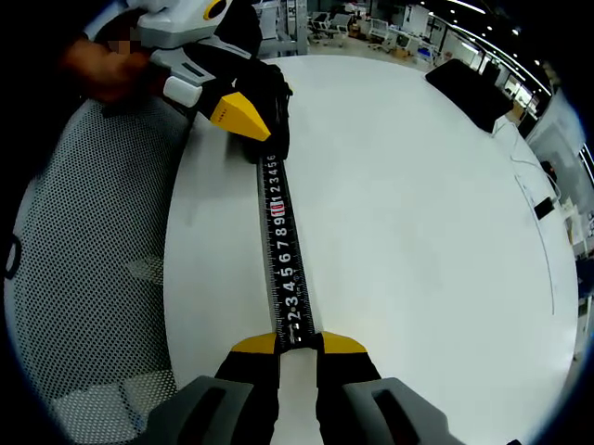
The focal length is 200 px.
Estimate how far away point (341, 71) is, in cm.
28.4
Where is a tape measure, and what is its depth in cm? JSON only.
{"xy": [283, 264], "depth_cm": 12.4}
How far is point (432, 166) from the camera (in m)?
0.187
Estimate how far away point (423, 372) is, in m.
0.109
